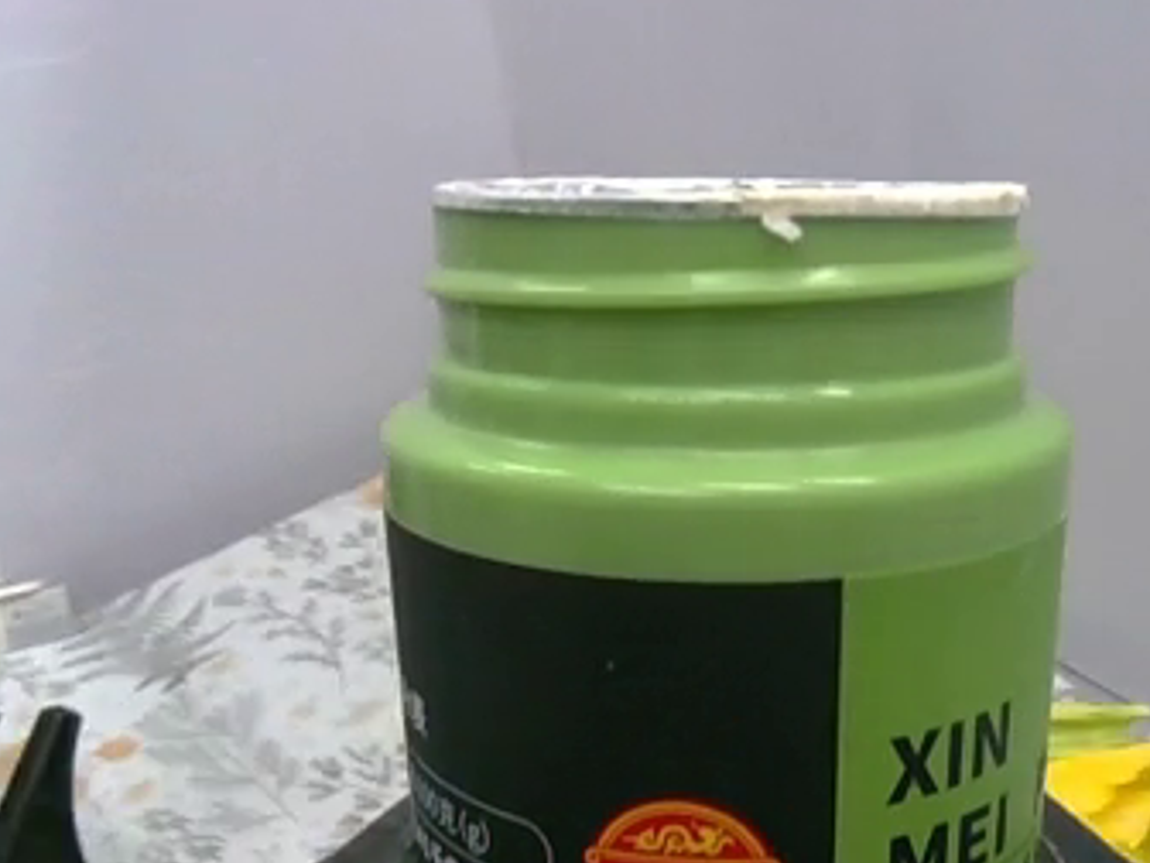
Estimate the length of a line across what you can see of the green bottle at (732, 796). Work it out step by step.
True size ~ 4.5 cm
Opposite edges: (415, 796), (1038, 796)
Size in pixels = 1038 - 415 = 623 px
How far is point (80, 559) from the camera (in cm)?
94.0
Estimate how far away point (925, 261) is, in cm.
8.1
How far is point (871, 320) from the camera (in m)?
0.079
